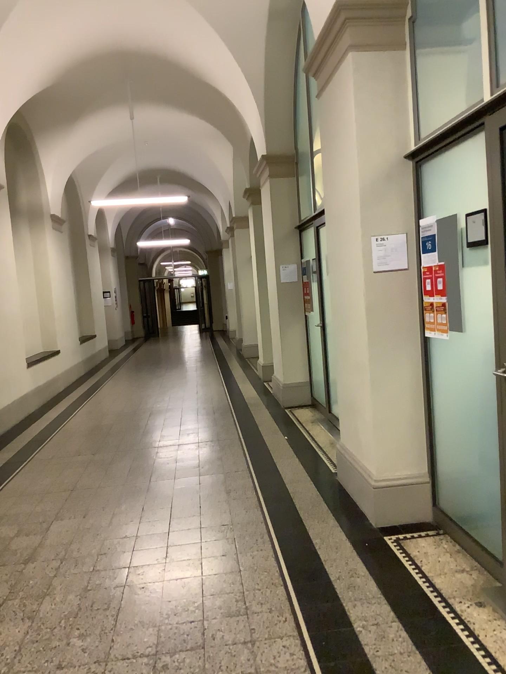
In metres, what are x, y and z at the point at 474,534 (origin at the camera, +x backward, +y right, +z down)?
(-3.08, 1.23, 1.13)

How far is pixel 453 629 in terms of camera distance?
2314 millimetres

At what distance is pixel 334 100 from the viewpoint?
338cm

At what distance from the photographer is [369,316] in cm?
330

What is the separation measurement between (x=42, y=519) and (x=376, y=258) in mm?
2819

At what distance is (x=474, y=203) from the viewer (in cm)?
262

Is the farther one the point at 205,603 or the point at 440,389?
the point at 440,389

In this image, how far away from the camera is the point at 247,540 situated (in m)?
3.27

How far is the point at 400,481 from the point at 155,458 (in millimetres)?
2322

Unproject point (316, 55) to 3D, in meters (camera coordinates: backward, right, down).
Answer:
(-3.43, 0.39, -1.68)

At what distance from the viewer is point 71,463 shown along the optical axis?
495 cm

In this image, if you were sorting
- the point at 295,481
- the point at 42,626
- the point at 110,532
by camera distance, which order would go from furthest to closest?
the point at 295,481 > the point at 110,532 > the point at 42,626

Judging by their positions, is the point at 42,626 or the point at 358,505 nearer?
the point at 42,626

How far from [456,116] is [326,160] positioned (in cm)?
109

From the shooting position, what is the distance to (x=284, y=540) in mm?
3242

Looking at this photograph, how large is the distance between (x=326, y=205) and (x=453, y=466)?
1868 millimetres

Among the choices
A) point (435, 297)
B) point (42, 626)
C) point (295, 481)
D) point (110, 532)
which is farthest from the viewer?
point (295, 481)

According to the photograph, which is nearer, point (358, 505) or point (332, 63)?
point (332, 63)

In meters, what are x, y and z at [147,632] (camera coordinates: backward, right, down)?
(-2.45, -0.46, 1.33)

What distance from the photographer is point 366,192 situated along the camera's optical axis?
327 centimetres

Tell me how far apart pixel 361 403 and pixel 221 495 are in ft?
4.22

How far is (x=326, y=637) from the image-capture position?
2336 mm

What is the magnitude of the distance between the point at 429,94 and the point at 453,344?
1.48 m
